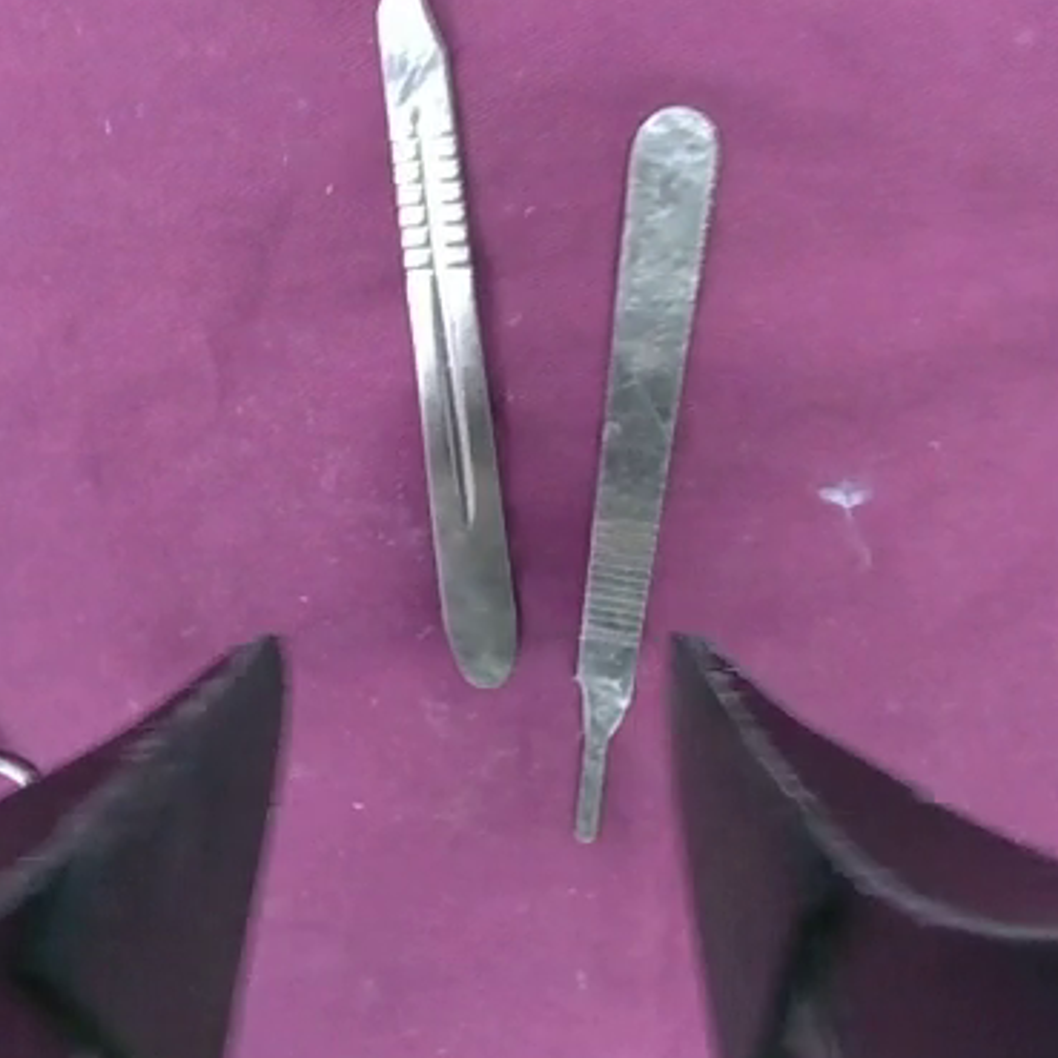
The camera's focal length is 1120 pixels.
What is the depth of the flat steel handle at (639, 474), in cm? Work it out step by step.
True span ≈ 1.1 cm
Opposite edges: (599, 470), (667, 478)
Span in the image = sqrt((667 - 599)^2 + (478 - 470)^2) = 68 px
Distance from the camera = focal length * true span / span in the image = 1120 * 1.1 / 68 = 18.1 cm
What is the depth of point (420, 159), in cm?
15.7
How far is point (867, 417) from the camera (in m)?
0.17
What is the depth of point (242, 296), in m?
0.17
